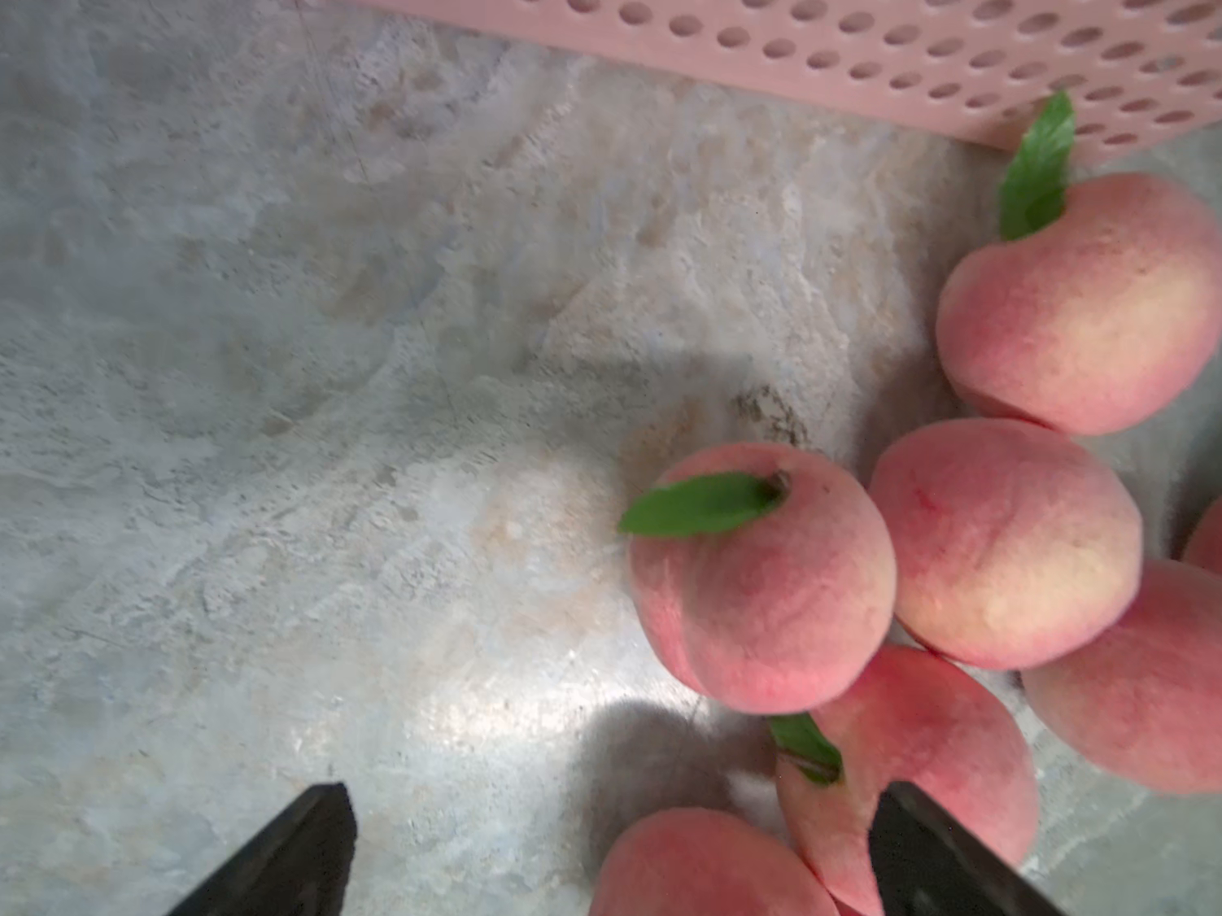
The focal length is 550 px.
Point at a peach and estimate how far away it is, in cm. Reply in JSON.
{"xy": [1085, 313], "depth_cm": 15.3}
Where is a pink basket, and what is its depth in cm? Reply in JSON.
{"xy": [944, 66], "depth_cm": 16.2}
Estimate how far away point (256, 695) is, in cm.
17.5
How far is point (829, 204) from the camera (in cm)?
19.4
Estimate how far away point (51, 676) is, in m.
0.162
